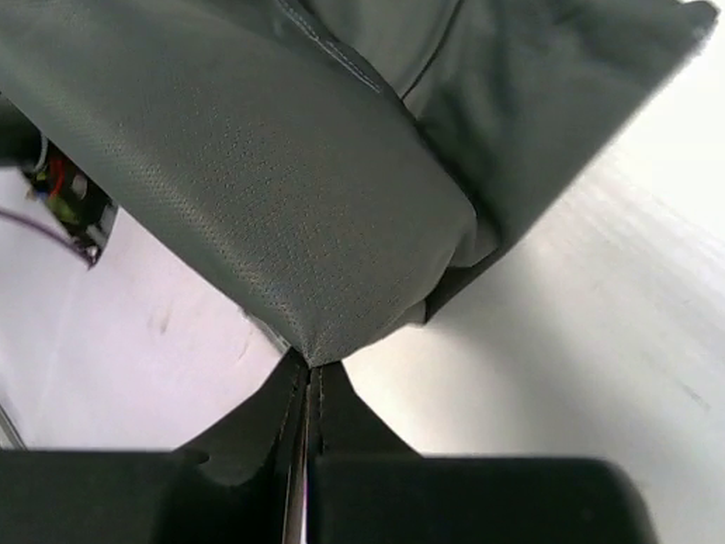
camera-to-spot at pixel (x=707, y=18) distance (meters): 0.221
depth to the cloth at (x=239, y=144) (meters): 0.153
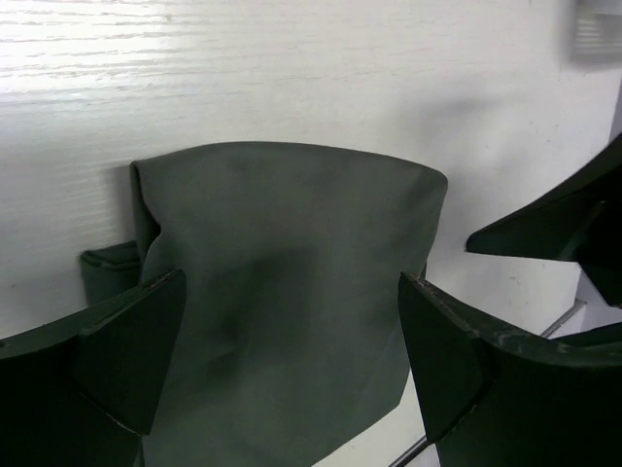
camera-to-shirt at (x=282, y=292) distance (meters): 0.233
depth to the spot at pixel (x=263, y=196) (meters): 0.207
